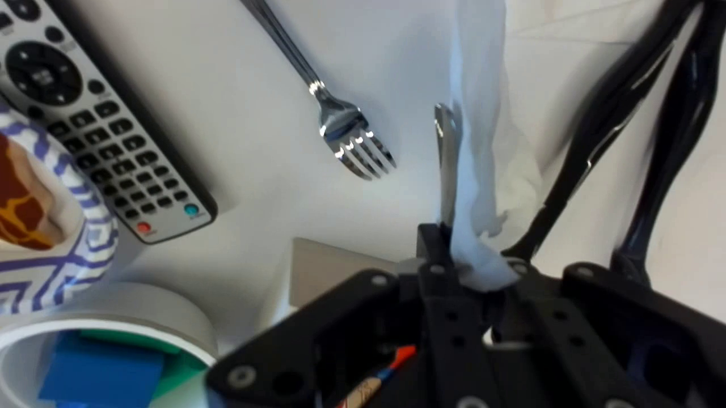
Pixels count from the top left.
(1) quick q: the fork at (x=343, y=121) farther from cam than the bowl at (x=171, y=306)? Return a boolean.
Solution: False
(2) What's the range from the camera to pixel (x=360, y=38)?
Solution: 21.0 cm.
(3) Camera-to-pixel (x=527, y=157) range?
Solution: 15.3 cm.
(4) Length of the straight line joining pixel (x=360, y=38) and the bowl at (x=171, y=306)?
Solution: 20.4 cm.
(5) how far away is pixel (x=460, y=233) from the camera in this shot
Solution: 14.3 cm.
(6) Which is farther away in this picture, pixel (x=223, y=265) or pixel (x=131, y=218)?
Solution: Pixel (x=223, y=265).
